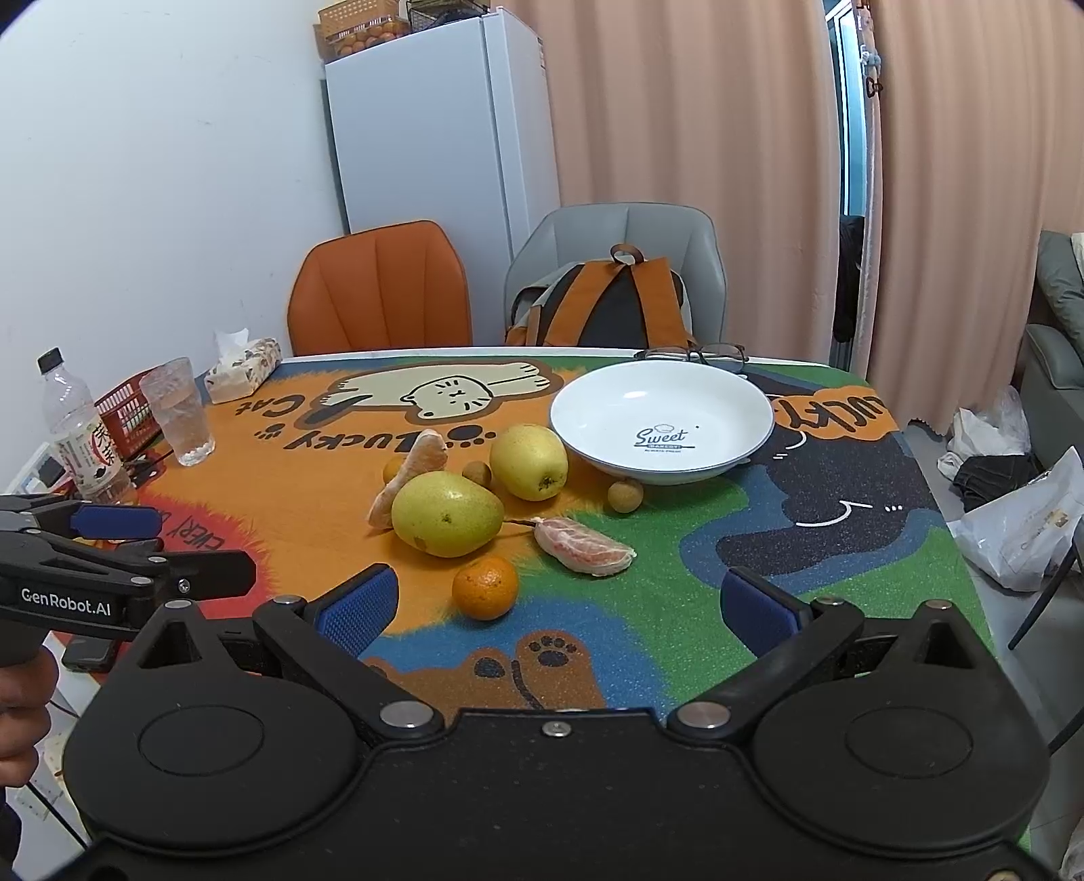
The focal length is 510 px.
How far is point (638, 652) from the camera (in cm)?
28.2
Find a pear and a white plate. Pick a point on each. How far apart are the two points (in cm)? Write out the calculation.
Pear: at (446, 515), depth ≈ 33.7 cm
White plate: at (645, 420), depth ≈ 49.5 cm
Offset across the image ≈ 17.8 cm
Depth offset = 49.5 - 33.7 = 15.8 cm
Total distance = √(offset across the image² + depth offset²) = √(17.8² + 15.8²) = 23.8 cm
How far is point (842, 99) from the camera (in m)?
1.19
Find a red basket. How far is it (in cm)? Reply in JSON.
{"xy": [126, 411], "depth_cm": 53.7}
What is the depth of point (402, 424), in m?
0.55
